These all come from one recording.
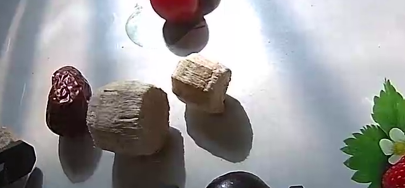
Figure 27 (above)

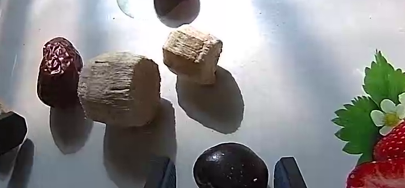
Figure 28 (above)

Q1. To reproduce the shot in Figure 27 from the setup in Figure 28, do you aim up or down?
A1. Up.

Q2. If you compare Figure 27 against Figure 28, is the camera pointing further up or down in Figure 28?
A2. Down.

